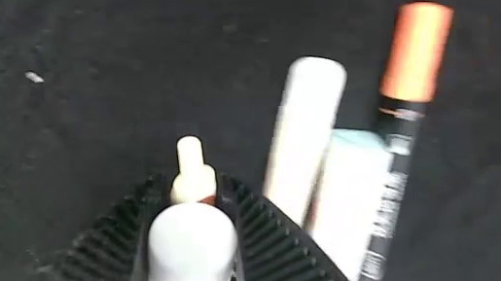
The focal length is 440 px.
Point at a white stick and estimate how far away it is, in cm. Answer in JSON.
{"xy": [306, 122], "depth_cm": 14.1}
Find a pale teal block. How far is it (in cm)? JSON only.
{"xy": [346, 195], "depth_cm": 13.8}
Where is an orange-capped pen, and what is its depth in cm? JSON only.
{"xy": [408, 88], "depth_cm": 13.7}
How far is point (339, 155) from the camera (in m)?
0.139
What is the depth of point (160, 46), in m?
0.134
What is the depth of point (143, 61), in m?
0.136
